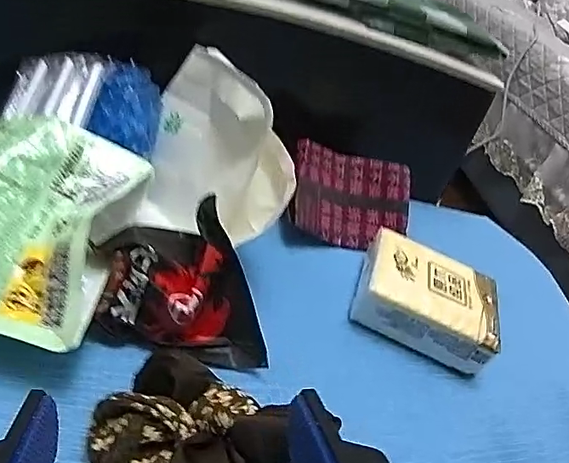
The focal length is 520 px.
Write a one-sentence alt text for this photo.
Assorted packets, a pale yellow pack and a dark patterned cloth item lie on a blue surface.
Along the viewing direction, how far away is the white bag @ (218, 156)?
238 mm
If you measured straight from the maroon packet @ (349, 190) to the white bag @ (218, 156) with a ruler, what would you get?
86 mm
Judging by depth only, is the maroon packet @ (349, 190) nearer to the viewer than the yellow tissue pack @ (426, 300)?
No
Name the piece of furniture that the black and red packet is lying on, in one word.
Table
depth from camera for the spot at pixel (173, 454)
132 mm
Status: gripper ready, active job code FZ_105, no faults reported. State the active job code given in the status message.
The active job code is FZ_105.
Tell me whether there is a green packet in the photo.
Yes, there is a light green packet on the left.
